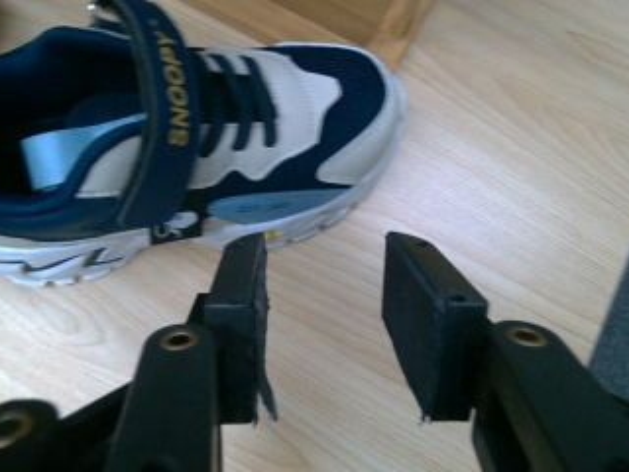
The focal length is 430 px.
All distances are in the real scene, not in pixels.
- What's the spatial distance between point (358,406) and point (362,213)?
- 99 millimeters.
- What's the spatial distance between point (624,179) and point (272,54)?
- 210 millimeters.
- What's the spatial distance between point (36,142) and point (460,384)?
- 168 millimeters.
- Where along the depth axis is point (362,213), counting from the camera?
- 234 millimeters.
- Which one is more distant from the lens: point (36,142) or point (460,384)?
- Point (36,142).
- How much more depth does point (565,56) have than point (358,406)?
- 56 millimeters.
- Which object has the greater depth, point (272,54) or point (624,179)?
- Point (624,179).
